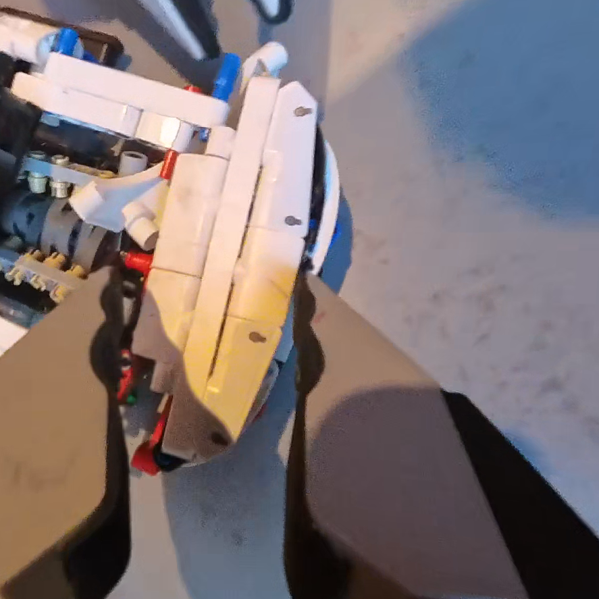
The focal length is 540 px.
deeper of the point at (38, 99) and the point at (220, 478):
the point at (220, 478)
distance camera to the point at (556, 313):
185 millimetres
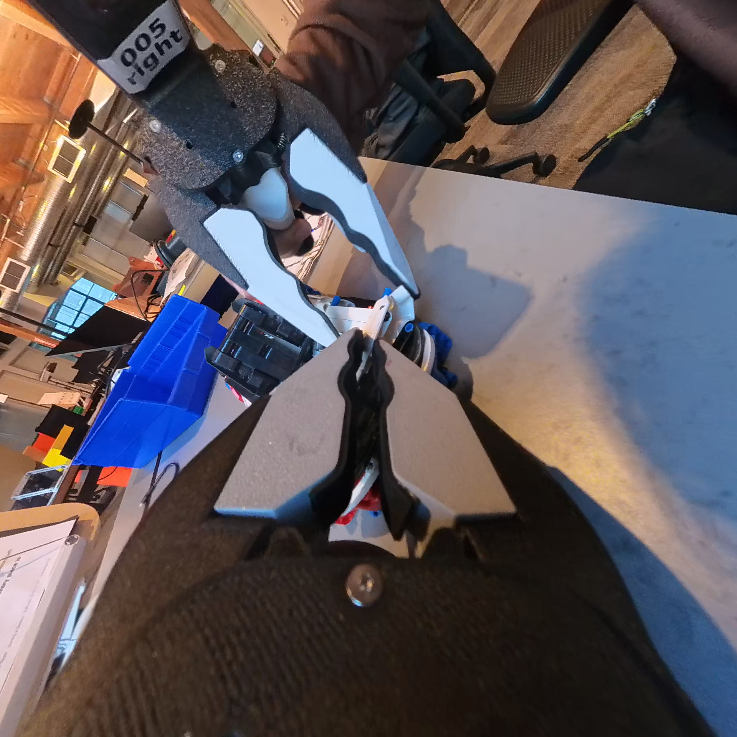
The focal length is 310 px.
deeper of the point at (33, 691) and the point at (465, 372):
the point at (33, 691)
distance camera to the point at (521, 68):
252 millimetres
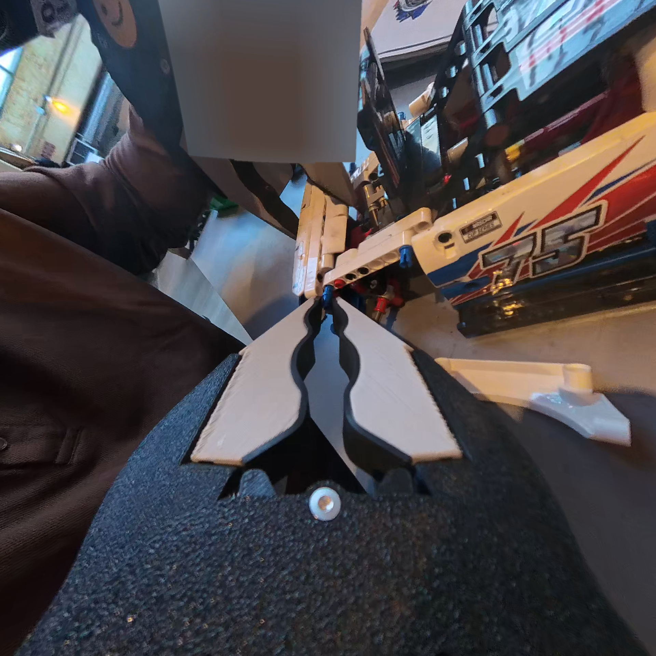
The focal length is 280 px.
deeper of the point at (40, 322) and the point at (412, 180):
the point at (40, 322)
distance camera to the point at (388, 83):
266 millimetres
